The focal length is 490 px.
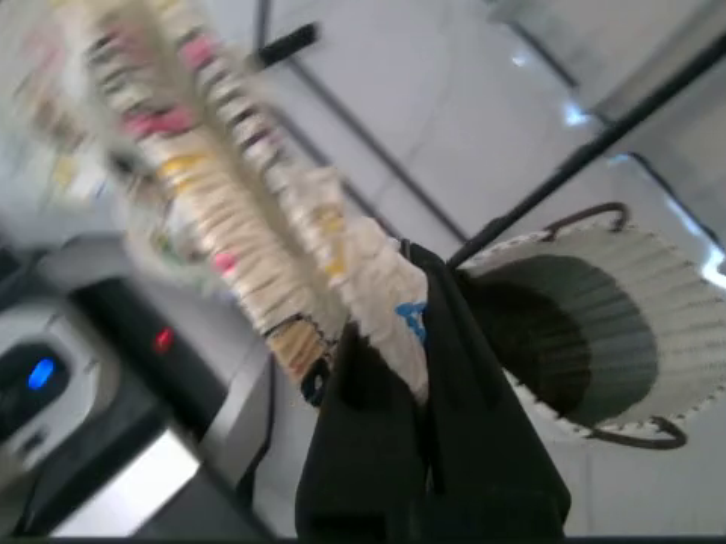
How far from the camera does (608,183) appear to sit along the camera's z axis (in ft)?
4.713

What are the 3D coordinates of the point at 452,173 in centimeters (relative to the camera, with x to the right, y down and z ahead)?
(23.9, -26.3, 130.4)

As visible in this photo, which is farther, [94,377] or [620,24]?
[620,24]

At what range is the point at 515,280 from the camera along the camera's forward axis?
995 mm

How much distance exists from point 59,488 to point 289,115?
982 mm

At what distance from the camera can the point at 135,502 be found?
1.454 ft

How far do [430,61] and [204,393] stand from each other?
1.127m

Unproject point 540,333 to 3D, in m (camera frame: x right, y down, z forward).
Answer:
(0.400, 0.138, 1.104)

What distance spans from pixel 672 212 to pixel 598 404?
826mm

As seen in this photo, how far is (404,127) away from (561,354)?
2.273 ft

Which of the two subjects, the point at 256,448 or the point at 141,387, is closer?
the point at 141,387

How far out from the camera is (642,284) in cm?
88.7

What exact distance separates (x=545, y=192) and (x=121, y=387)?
0.697 m

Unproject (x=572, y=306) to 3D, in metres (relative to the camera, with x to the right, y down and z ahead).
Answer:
(0.441, 0.072, 1.031)

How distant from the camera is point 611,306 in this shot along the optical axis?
964mm

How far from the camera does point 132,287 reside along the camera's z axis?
74.5 cm

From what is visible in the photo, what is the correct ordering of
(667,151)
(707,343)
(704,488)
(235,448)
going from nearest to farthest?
(235,448), (707,343), (704,488), (667,151)

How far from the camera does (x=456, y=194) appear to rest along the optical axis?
4.212 ft

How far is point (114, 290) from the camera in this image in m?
0.739

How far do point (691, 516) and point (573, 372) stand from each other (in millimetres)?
514

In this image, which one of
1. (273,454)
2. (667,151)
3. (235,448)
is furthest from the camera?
(667,151)

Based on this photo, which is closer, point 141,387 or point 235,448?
point 141,387

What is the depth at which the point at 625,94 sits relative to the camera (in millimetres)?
1367
